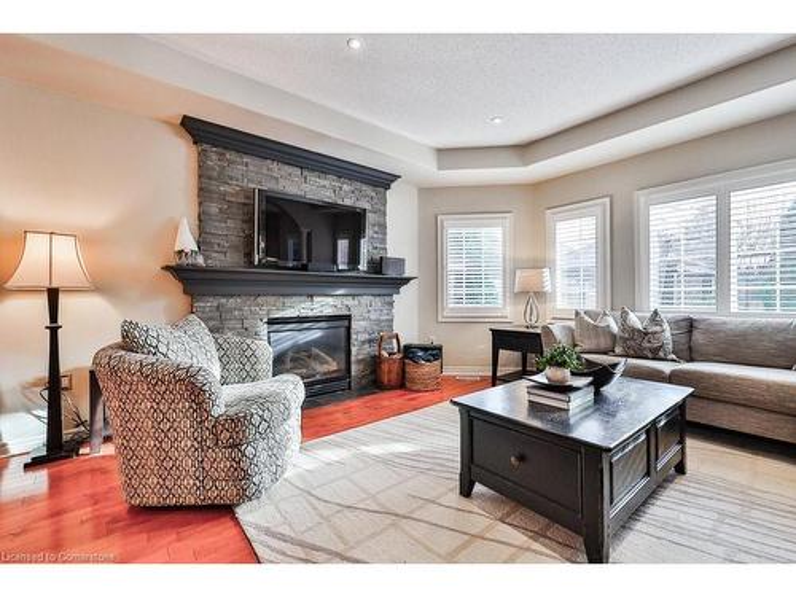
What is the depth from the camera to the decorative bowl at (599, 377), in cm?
200.6
